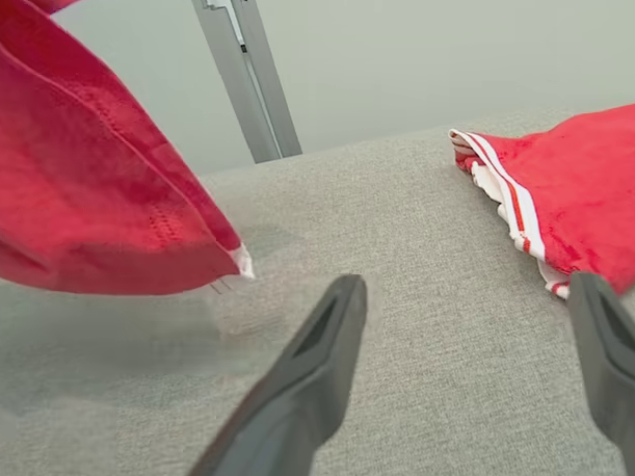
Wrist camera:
Less than 20 inches between the lens and point 452,334? (yes/no)
Answer: yes
Find the distance between point 166,414 and the camera.
Answer: roughly 10.0 inches
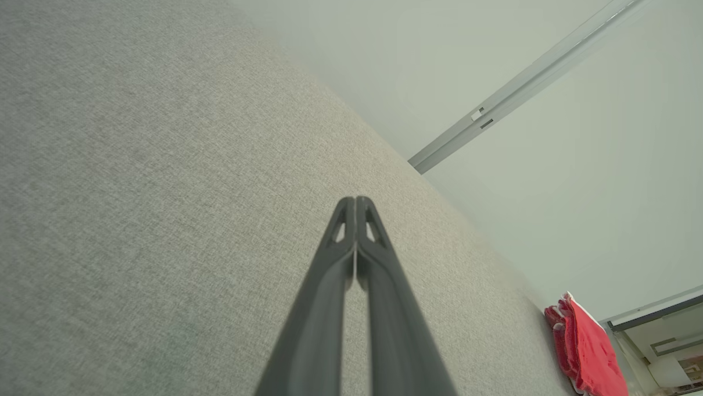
Less than 8 inches between the lens and the garment @ 590,353? (yes/no)
Answer: no
Find the distance between point 162,243 and the camera.
Answer: roughly 5.8 inches
